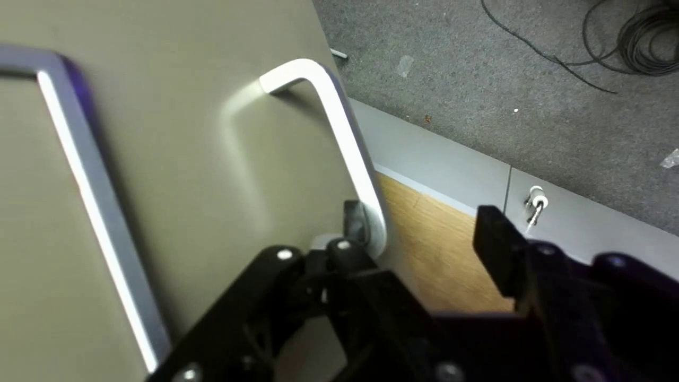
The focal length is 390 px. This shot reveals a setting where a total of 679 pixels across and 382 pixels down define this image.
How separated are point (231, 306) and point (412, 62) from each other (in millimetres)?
1245

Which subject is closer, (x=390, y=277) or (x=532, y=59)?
(x=390, y=277)

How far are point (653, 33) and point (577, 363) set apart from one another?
49.77 inches

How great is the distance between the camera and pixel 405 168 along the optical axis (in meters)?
0.449

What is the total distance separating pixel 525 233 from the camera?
0.429 metres

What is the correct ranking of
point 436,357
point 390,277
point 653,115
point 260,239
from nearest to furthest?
1. point 436,357
2. point 390,277
3. point 260,239
4. point 653,115

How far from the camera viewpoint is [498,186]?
63.5cm

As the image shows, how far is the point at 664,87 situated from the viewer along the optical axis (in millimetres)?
1007

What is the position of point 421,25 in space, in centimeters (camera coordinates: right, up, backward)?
(24.6, 51.3, -120.9)

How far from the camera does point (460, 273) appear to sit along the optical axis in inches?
14.84

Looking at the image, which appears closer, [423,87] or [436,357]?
[436,357]

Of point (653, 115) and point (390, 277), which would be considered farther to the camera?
point (653, 115)

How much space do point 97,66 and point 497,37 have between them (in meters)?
1.195

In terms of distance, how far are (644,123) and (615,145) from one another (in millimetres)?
84

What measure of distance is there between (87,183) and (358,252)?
3.69 inches

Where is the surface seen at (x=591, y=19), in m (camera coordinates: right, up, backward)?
(0.665, 0.456, -1.041)

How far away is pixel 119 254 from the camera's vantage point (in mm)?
132

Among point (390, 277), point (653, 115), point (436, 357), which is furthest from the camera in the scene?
point (653, 115)

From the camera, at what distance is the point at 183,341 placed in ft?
0.275

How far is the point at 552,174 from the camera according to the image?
1.128 m

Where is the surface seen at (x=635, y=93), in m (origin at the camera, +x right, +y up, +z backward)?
(0.776, 0.257, -1.031)

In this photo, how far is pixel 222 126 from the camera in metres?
0.184

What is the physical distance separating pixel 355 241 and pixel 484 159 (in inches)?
35.82
